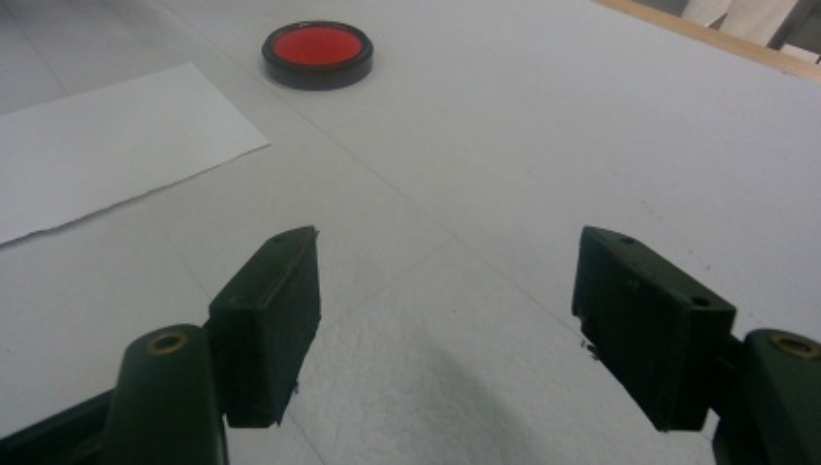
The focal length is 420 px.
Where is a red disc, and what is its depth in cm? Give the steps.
Pixel: (314, 45)
Opposite edges: (273, 45), (363, 45)
Size in the image = 363 - 273 = 90 px
True size ≈ 5.6 cm
Distance from the camera = focal length × true size / size in the image = 420 × 5.6 / 90 = 26.1 cm
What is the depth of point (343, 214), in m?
0.187
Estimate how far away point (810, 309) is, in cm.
16.6
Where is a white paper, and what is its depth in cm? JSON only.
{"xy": [107, 144], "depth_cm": 20.9}
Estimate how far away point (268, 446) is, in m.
0.123
